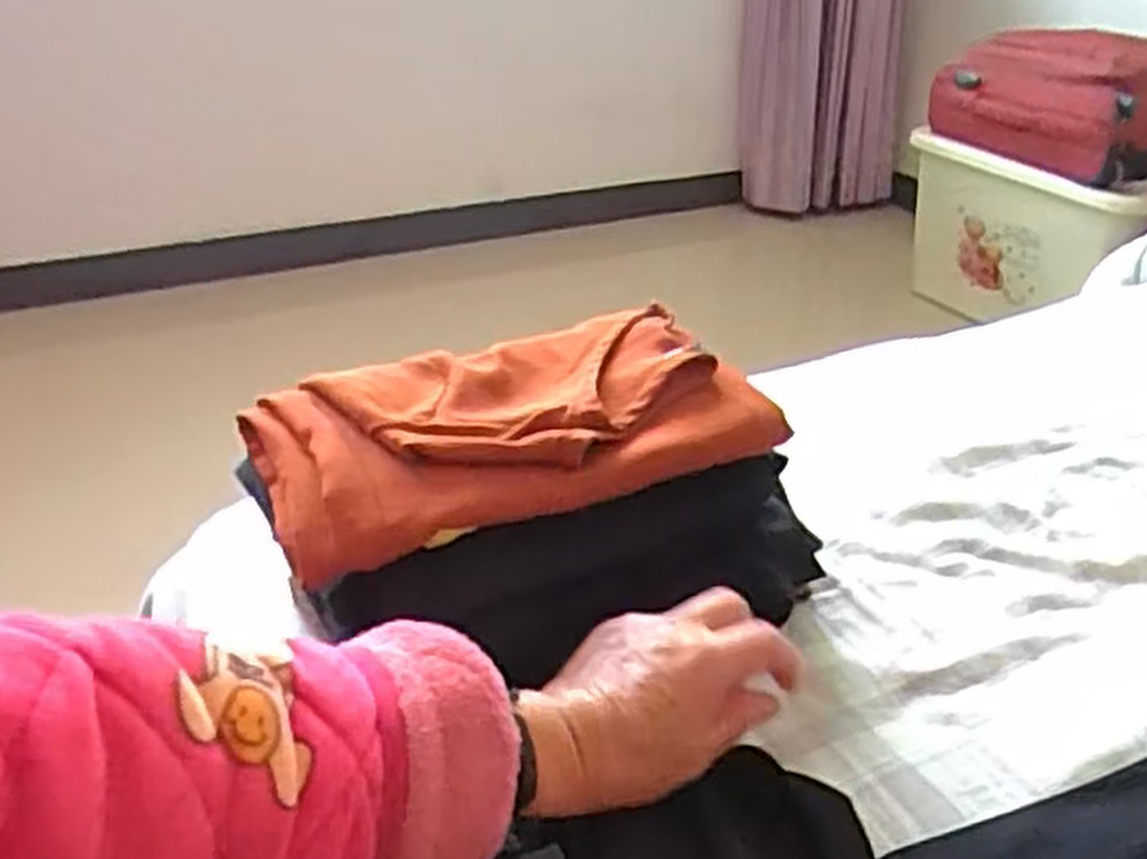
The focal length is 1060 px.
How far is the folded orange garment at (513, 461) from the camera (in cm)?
58.4
